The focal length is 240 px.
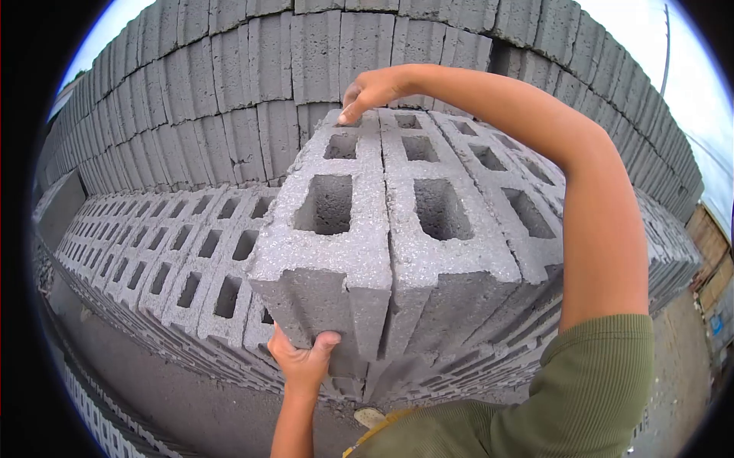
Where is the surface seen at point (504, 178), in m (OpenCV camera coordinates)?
(0.137, -0.068, 0.259)

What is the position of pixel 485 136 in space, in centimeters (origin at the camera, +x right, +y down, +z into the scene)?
(16.5, -17.4, 36.8)

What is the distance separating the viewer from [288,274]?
141mm

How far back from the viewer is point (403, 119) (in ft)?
1.324

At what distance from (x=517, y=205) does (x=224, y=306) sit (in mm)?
493

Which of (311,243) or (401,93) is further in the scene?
(401,93)

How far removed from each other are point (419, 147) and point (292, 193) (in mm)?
208

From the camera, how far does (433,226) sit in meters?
0.284

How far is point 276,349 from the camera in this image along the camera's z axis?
0.208 m

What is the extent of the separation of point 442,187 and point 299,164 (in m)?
0.154

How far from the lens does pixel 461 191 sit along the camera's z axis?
222mm

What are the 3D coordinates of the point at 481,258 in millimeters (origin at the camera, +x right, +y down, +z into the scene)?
(65, 18, 163)

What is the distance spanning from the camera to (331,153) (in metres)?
0.319

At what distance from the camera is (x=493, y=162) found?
322 millimetres

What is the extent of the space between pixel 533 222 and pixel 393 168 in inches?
6.70

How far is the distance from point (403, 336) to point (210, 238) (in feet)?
1.521

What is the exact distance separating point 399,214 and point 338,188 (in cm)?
8.2

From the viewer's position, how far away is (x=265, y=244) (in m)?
0.145

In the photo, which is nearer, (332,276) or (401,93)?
(332,276)

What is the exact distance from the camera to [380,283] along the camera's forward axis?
140 mm
